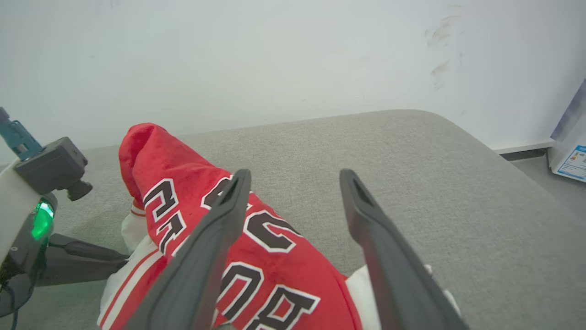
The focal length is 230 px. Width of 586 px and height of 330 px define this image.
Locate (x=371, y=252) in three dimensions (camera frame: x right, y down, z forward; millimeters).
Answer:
(26, 30, 73)

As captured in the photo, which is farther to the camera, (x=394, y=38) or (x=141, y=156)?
(x=394, y=38)

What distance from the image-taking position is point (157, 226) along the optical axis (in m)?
0.166

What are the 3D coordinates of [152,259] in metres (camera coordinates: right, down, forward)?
(-0.119, 0.083, 0.188)

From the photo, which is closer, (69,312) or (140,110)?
(69,312)

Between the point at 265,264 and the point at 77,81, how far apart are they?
0.686 m

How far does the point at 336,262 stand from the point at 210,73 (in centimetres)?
51.3

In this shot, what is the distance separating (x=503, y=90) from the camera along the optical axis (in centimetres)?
62.8

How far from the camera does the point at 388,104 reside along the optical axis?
2.040ft

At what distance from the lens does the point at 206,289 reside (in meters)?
0.060

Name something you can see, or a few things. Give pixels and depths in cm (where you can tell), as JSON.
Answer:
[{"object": "scuffed white wall", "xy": [274, 55], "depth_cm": 52.8}, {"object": "labelled carton", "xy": [572, 148]}]

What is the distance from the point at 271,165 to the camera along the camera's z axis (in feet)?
1.066

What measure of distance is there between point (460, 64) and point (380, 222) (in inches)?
28.04

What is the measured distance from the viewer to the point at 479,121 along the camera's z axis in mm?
676

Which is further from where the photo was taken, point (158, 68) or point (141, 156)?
point (158, 68)

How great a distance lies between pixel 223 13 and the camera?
1.546 feet

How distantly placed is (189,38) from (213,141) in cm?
26.8

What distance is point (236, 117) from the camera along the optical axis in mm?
608
